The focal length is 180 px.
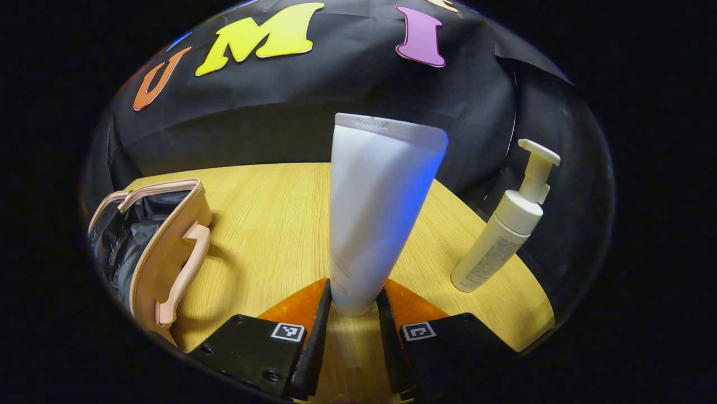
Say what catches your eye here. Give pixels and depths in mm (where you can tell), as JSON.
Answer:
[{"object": "small beige suitcase", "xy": [162, 247]}, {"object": "wooden table", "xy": [269, 224], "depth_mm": 227}, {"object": "white pump bottle", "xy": [504, 230], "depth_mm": 99}, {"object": "white tube", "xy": [375, 207], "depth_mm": 61}]

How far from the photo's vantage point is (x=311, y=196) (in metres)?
0.303

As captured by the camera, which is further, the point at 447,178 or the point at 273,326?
the point at 447,178

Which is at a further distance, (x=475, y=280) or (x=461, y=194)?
(x=461, y=194)

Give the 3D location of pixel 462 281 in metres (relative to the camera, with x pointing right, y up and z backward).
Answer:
(0.112, -0.094, -0.150)

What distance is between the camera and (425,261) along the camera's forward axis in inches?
7.76

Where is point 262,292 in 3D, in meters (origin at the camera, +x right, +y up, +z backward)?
(-0.095, -0.100, -0.138)

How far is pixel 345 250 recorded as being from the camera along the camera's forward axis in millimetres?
79

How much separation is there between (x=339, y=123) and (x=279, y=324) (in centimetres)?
10.9

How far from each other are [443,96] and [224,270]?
0.624 metres

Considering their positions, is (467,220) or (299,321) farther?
(467,220)

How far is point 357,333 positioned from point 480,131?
25.82 inches

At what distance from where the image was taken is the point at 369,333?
115 mm

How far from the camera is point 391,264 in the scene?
8.3 cm

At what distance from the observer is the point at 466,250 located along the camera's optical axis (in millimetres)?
215

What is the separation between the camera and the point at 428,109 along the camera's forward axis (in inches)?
15.39

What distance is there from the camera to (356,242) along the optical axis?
73 millimetres

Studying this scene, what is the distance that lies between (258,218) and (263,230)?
32 millimetres
